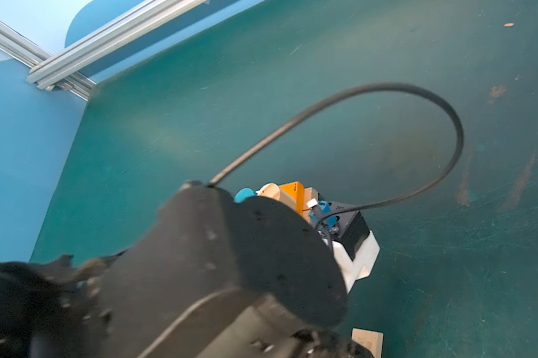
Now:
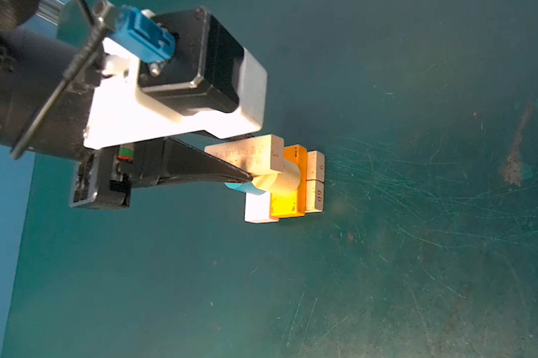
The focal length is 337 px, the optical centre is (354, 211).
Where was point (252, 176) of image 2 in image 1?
moved
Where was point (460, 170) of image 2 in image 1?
[424, 198]
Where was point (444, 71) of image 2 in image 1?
[410, 128]
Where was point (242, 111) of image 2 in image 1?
moved
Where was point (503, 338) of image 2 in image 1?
[462, 325]
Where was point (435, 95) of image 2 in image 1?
[404, 145]
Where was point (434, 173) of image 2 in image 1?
[404, 201]
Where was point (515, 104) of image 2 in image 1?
[462, 149]
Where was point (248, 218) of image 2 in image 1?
hidden
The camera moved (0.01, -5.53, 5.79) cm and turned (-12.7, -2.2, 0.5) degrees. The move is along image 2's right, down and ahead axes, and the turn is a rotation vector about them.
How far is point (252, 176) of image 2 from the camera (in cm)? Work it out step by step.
Match in image 1: it moved, so can't triangulate
Depth ≈ 26.2 cm
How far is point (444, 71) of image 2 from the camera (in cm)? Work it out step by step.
Match in image 1: (410, 128)
Lens distortion: small, but non-square pixels can throw off triangulation
Depth ≈ 27.0 cm
